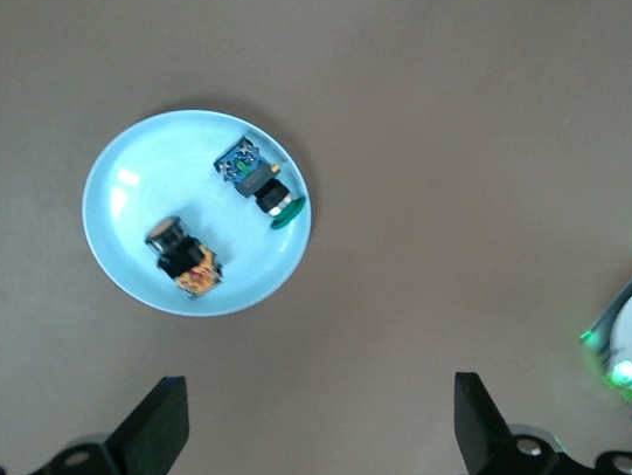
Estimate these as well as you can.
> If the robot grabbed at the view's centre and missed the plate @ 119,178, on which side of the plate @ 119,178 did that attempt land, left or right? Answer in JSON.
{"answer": "right"}
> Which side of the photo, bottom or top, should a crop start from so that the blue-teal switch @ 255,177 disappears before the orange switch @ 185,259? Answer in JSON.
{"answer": "top"}
